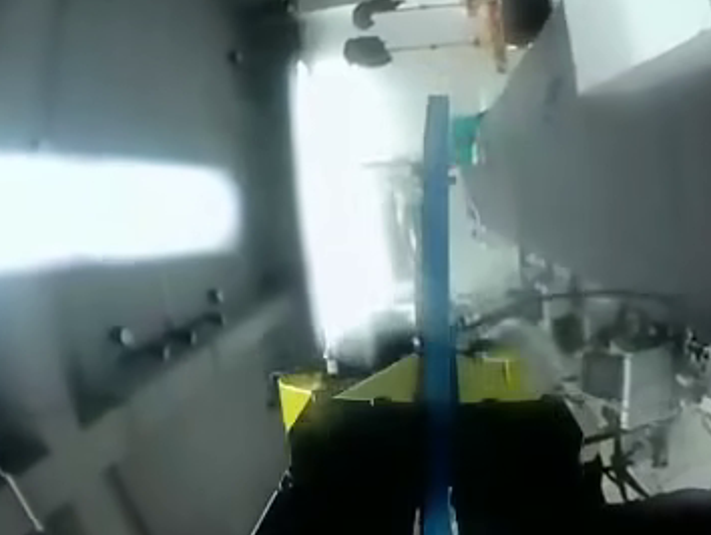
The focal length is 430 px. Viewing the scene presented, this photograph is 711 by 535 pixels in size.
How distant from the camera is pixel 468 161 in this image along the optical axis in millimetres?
2685

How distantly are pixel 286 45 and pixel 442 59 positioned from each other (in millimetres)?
1861

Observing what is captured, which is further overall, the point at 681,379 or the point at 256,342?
the point at 256,342

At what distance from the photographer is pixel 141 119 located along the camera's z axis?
2.885 metres

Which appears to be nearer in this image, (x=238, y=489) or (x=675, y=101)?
(x=675, y=101)

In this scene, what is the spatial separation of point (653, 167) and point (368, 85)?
4281 mm

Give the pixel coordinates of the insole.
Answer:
(432,220)

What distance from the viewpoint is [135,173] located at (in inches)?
114.91

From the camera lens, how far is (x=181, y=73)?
10.571 ft

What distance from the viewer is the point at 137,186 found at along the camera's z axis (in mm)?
2951

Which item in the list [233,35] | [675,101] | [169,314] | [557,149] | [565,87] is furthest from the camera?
[233,35]

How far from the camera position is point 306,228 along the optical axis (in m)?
4.803

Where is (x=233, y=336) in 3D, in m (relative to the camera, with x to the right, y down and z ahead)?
(-1.229, 0.711, 4.117)

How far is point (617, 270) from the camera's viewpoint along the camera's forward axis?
73.8cm

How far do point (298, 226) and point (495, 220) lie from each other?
291.4 cm

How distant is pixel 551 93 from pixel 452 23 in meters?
3.770

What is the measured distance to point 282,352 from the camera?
5.131 meters

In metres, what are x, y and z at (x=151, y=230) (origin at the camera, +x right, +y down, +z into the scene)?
(-1.665, -0.234, 3.156)
